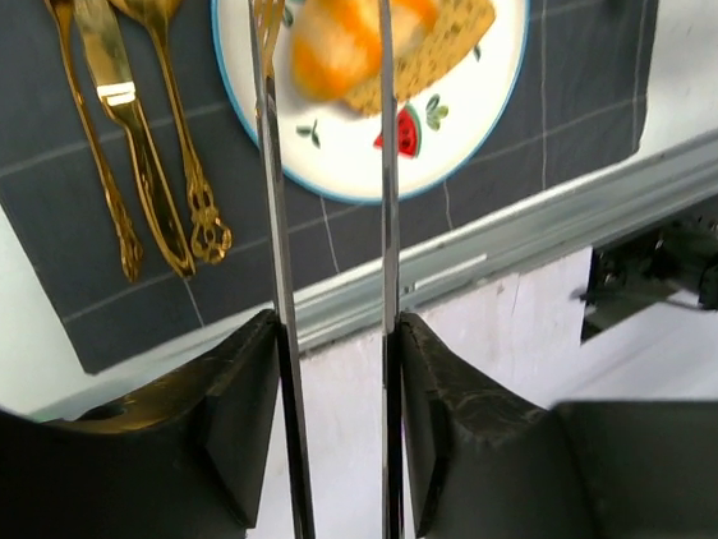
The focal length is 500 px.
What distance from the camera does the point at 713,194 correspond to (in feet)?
1.758

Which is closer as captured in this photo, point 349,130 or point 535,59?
point 349,130

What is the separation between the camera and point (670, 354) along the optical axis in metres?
0.649

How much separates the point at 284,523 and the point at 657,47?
524mm

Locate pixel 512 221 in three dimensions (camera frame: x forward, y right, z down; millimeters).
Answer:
(421, 129, -40)

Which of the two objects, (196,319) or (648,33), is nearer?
(196,319)

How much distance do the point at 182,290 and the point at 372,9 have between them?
0.642 ft

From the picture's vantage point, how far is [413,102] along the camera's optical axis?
0.329m

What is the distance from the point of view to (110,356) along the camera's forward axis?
1.005 feet

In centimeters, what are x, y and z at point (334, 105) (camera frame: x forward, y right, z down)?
(30.4, -1.5, -10.0)

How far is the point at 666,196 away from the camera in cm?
51.2

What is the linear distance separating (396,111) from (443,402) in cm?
27.1

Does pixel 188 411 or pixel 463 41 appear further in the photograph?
pixel 463 41

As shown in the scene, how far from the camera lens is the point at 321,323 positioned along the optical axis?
37.4 centimetres

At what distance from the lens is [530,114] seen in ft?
1.255

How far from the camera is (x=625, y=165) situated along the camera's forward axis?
463 mm

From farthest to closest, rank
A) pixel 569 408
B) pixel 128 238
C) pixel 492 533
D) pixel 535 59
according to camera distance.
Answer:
pixel 535 59
pixel 128 238
pixel 492 533
pixel 569 408

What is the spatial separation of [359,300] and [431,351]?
0.275 meters

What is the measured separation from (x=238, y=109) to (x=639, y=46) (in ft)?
1.100

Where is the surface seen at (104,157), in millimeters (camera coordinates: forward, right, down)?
(263, -135, -59)

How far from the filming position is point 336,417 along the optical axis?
41.9 cm

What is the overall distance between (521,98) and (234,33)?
218mm

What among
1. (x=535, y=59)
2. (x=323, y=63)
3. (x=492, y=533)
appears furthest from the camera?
(x=535, y=59)
